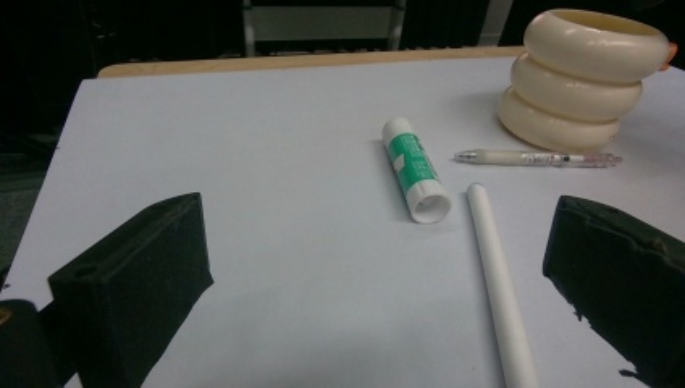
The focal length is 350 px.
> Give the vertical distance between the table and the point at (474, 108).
0 millimeters
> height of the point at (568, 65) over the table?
73 millimeters
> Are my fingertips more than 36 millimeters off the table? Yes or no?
Yes
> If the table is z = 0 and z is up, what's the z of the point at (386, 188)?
0 millimeters
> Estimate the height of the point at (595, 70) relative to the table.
74 millimeters
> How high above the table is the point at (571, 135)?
23 millimeters
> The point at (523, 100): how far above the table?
32 millimeters
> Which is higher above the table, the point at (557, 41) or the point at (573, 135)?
The point at (557, 41)
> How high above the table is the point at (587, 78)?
67 millimeters
